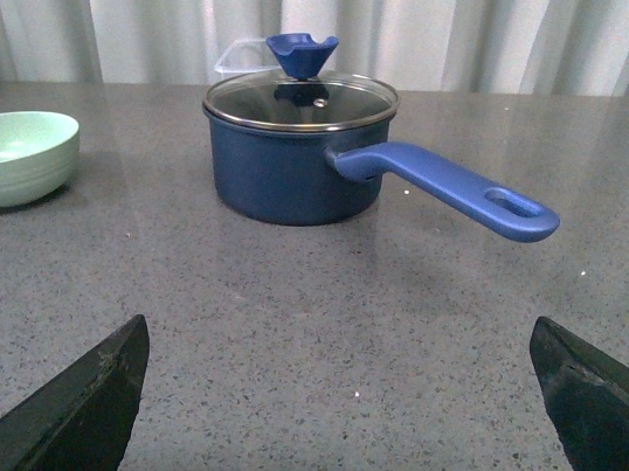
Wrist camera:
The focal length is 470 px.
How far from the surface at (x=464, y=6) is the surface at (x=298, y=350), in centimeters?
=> approx. 64.8 cm
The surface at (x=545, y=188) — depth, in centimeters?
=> approx. 47.2 cm
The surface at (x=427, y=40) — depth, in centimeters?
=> approx. 72.9 cm
